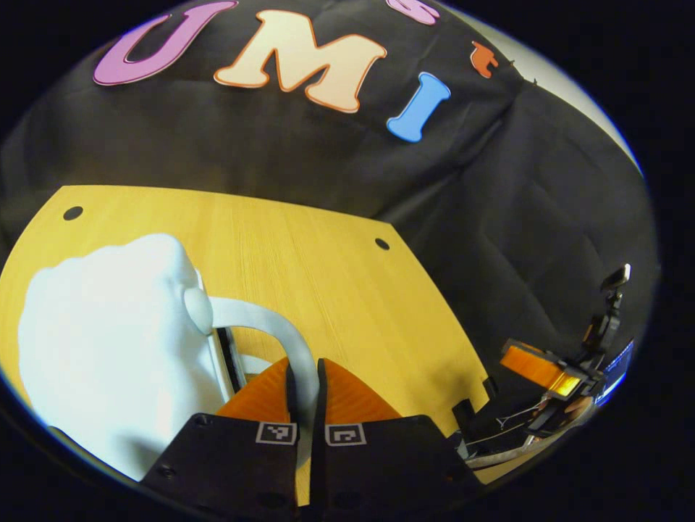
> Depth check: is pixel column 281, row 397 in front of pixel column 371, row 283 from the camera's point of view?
Yes.
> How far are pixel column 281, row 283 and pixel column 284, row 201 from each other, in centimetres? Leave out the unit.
32.2
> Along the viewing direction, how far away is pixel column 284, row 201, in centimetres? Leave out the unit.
60.9
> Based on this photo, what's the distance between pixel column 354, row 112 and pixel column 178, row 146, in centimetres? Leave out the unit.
41.7
